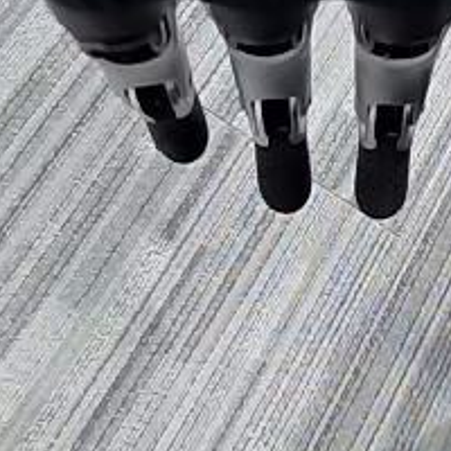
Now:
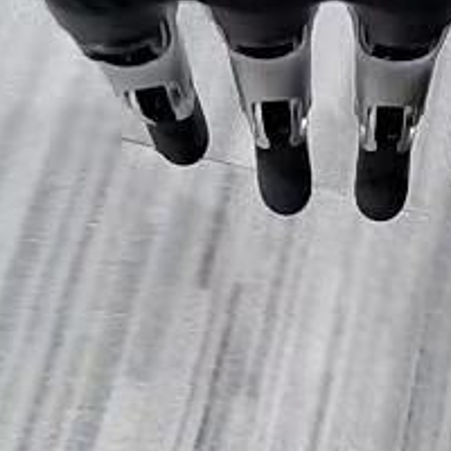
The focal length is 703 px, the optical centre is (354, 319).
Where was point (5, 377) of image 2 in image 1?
out of view
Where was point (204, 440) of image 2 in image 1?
[117, 388]
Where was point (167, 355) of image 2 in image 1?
[110, 291]
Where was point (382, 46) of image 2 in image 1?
on the gripper
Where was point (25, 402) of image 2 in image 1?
out of view
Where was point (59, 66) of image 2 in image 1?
out of view
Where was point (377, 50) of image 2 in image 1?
on the gripper
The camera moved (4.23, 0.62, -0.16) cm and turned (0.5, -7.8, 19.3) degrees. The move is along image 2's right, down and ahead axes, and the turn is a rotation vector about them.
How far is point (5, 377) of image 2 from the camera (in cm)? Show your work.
Match in image 1: out of view, so can't triangulate
Depth by eye ≈ 58.3 cm
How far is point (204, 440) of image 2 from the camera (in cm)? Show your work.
Match in image 1: (117, 388)
Lens distortion: small
Corrected for the turn = (117, 388) rotated by (-0.5, 7.8, -19.3) degrees = (253, 448)
Shift in x = 253 − 204 = 49 px
Pixels from centre = 253 − 354 = -101 px
Depth = (focal length × move right − pixels from centre × move ahead) ÷ shift = (703 × 4.23 − (-101) × (-0.16)) ÷ 49 = (2973.69 − 16.16) ÷ 49 = 2957.53 ÷ 49 = 60.4 cm
